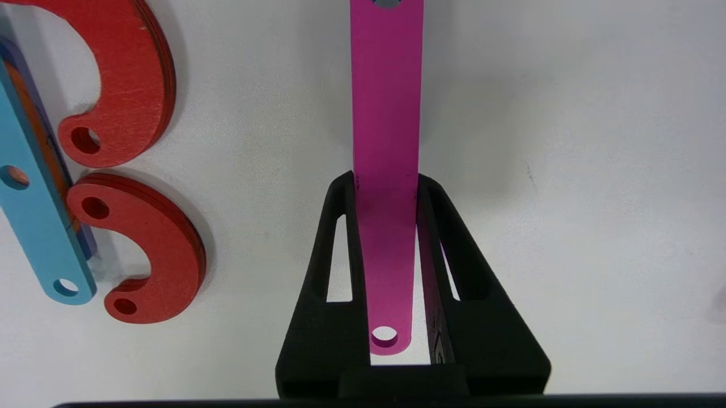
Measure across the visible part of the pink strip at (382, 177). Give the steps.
True size ≈ 1.9 cm
Opposite edges: (355, 177), (417, 177)
Size in pixels = 417 - 355 = 62 px
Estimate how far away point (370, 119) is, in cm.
10.7
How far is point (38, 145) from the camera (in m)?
0.124
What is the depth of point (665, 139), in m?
0.128
